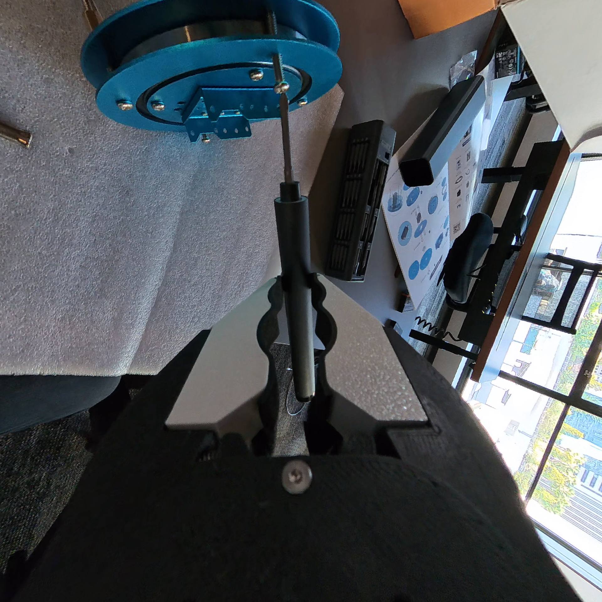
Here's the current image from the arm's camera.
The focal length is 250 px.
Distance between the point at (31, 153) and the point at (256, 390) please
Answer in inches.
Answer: 6.9
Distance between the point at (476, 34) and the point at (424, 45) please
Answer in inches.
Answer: 7.0
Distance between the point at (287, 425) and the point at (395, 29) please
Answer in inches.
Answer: 64.6
